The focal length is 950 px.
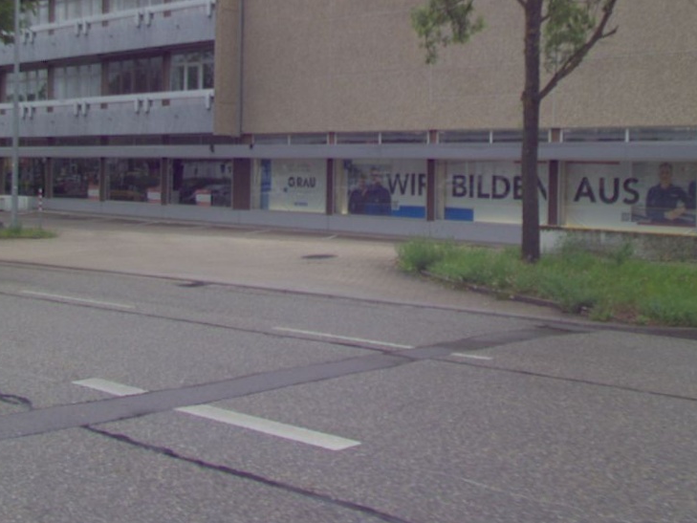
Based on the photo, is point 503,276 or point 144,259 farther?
point 144,259

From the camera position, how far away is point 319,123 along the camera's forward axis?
37.4m

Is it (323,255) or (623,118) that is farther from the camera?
(623,118)

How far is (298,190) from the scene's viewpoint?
3946 cm

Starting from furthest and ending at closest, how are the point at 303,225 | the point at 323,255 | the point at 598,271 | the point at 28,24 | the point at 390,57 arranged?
1. the point at 303,225
2. the point at 390,57
3. the point at 28,24
4. the point at 323,255
5. the point at 598,271

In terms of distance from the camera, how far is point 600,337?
1208 cm

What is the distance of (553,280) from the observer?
13.7 metres

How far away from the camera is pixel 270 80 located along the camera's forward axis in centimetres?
3905

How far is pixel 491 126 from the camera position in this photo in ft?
105

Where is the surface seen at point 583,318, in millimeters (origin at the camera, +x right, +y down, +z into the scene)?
(2997, 694, 12380)

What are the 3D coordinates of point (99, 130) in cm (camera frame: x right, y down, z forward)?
(-1195, -609, 4513)

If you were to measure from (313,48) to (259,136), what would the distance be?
14.9 feet

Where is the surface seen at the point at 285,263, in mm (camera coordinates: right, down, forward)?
(-1340, 19, 20164)

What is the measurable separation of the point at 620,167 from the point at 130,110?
25.0 meters

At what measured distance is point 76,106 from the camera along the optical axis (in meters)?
46.2

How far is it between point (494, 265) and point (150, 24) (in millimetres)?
31644

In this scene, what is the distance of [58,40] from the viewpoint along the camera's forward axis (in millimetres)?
47099

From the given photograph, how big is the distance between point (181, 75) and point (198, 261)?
25319 mm

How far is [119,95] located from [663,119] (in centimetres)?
2894

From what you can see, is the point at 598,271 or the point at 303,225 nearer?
the point at 598,271

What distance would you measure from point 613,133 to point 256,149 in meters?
14.0

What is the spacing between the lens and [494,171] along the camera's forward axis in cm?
3315

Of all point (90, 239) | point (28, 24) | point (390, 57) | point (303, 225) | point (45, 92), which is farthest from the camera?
point (45, 92)
